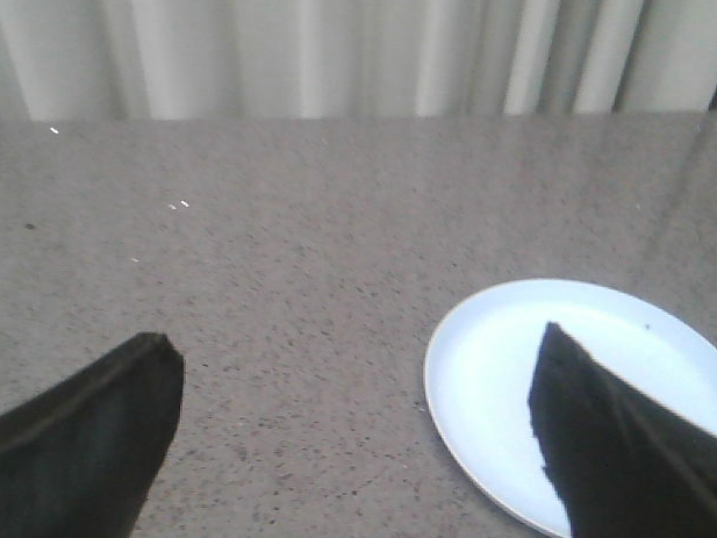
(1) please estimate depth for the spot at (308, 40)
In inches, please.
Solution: 23.4 in
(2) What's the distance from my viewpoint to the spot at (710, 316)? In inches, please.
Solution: 16.0 in
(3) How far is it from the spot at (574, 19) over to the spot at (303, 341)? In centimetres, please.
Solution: 48.2 cm
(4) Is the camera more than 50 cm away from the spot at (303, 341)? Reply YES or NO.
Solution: NO
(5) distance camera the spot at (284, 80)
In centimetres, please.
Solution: 63.3 cm
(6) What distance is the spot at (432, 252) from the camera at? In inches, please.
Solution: 18.0 in
